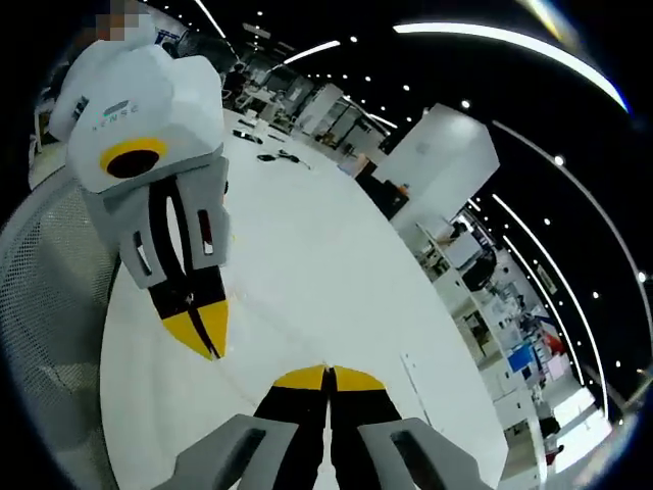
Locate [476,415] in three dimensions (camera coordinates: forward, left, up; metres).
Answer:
(0.487, -0.542, -0.552)

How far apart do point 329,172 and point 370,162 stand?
2.479 meters

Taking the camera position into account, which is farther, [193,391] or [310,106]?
[310,106]

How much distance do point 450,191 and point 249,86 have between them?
496.0cm

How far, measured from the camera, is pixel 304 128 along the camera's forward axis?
5373 millimetres

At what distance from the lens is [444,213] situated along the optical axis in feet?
10.094

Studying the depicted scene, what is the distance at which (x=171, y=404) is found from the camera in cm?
15.3

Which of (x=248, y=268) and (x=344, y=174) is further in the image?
(x=344, y=174)

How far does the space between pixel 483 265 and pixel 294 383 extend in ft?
8.964

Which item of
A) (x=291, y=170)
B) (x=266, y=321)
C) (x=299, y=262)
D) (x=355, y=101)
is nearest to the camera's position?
(x=266, y=321)

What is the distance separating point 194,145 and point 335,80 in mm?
7125

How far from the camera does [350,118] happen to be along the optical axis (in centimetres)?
549.9

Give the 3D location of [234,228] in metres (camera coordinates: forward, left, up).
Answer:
(0.417, 0.194, 0.074)

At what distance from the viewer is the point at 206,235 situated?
0.376ft

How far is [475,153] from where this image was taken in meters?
2.299

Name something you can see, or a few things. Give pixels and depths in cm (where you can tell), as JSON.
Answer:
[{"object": "table", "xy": [327, 265], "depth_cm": 54.2}, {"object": "chair", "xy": [46, 306]}, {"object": "white pillar", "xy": [441, 163], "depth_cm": 245.2}]

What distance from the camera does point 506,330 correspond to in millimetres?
1757

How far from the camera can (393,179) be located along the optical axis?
298.3 centimetres
